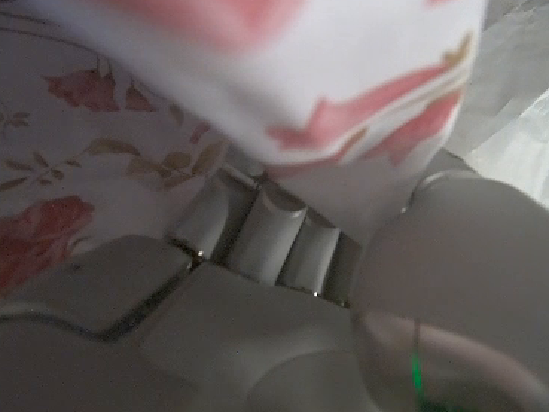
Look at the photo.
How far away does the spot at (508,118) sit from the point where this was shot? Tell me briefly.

Looking through the camera, the spot at (508,118) is about 440 mm away.

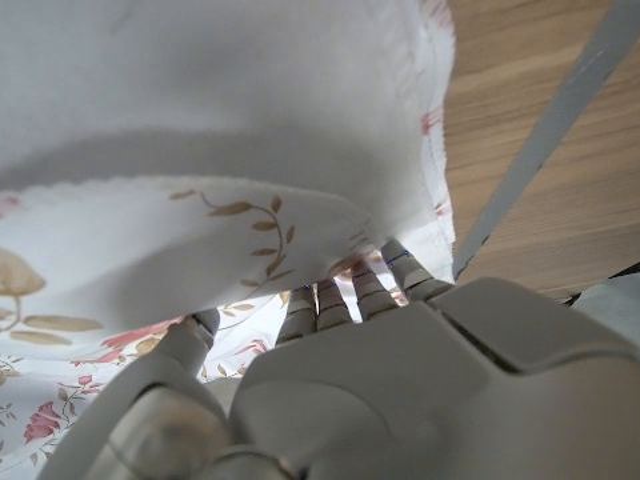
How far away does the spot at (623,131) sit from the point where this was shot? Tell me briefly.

Looking through the camera, the spot at (623,131) is about 170 mm away.

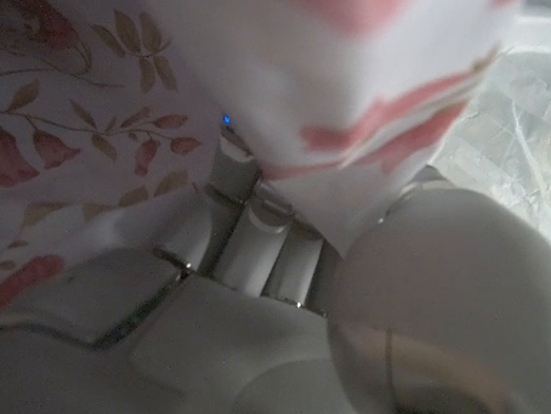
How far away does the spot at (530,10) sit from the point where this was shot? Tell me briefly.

Looking through the camera, the spot at (530,10) is about 594 mm away.

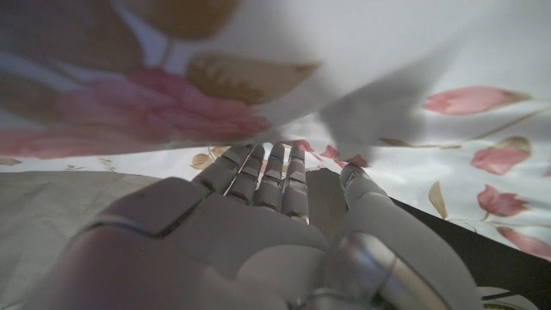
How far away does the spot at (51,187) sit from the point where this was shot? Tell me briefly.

Looking through the camera, the spot at (51,187) is about 364 mm away.

